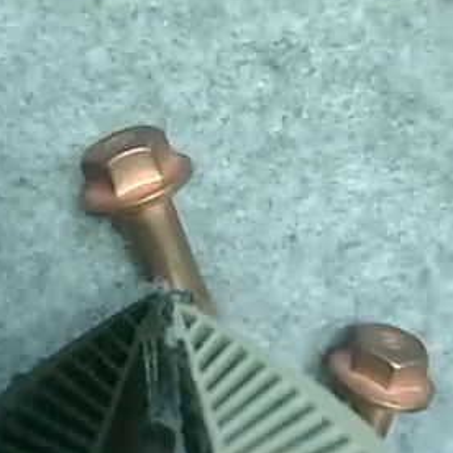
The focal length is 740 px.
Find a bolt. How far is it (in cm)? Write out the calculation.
Pixel: (381, 361)
Opposite edges: (355, 325), (411, 411)
Size in pixels = sqrt((411 - 355)^2 + (411 - 325)^2) = 103 px
Actual size: about 1.9 cm
Depth = focal length * actual size / size in pixels = 740 * 1.9 / 103 = 13.7 cm
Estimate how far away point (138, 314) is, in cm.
12.8
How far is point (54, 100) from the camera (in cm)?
13.3
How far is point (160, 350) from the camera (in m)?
0.123
